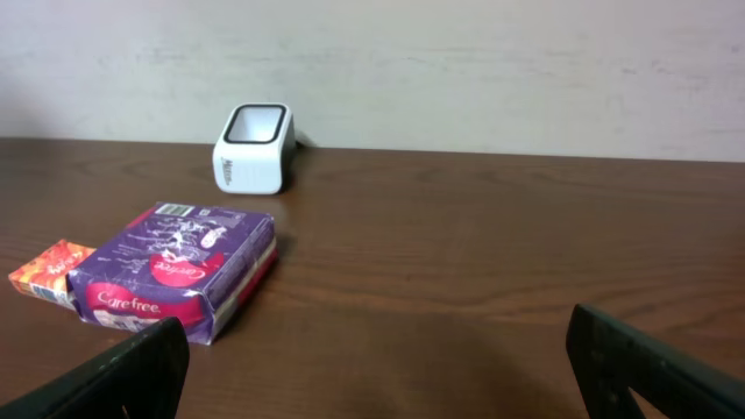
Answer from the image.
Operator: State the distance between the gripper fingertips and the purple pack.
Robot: About 229 millimetres.
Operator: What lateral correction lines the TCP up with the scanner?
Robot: 143 millimetres left.
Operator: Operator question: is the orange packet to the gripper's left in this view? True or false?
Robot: True.
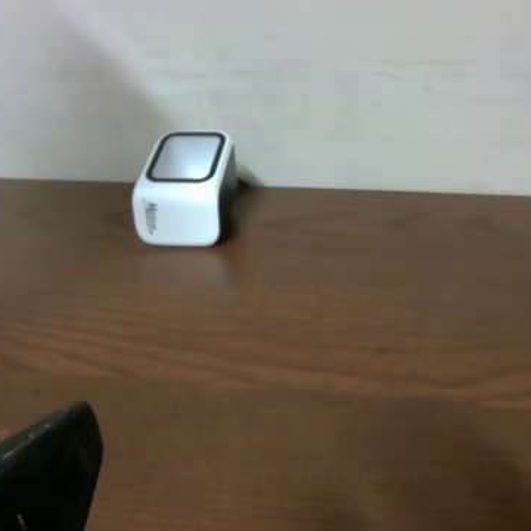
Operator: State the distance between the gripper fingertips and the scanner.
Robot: About 409 millimetres.
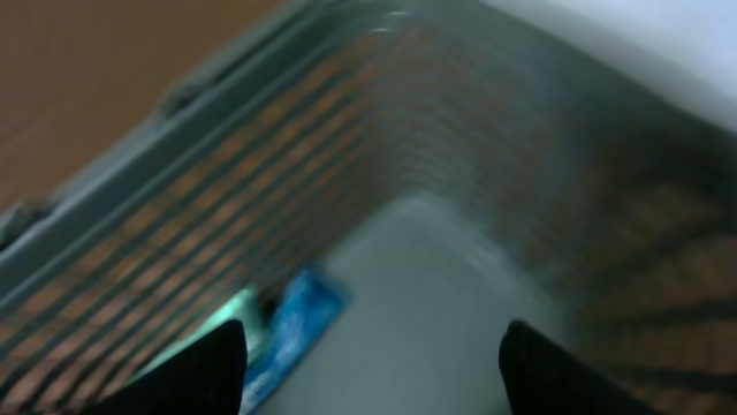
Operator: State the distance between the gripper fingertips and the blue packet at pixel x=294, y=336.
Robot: About 296 millimetres.
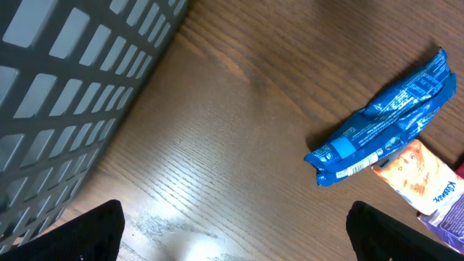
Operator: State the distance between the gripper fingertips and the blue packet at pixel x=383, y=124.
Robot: About 234 millimetres.
